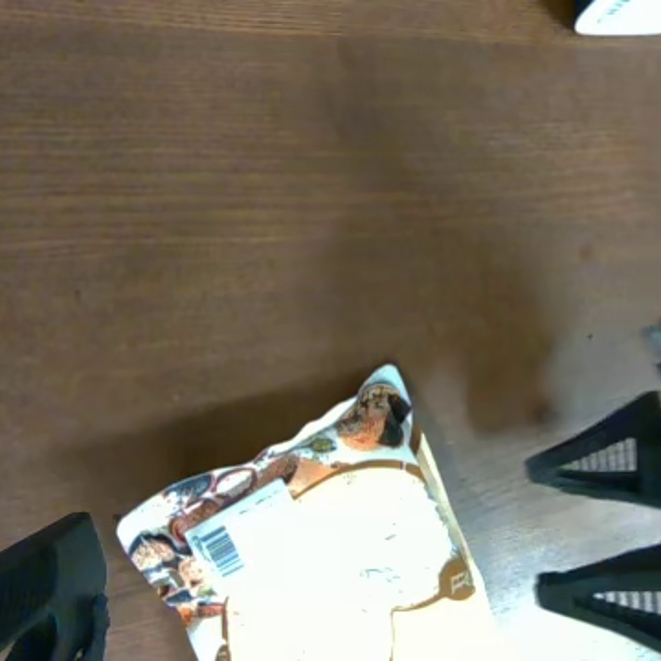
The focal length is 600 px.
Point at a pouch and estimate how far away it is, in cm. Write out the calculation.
Pixel: (309, 549)
Edge pixels: (176, 612), (448, 506)
Apparent size = sqrt((448 - 176)^2 + (612 - 506)^2) = 292 px
Real size ≈ 14.3 cm
Distance from the camera = focal length * real size / apparent size = 600 * 14.3 / 292 = 29.4 cm
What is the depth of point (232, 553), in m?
0.27
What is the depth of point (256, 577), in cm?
28.2
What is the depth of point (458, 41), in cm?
33.8
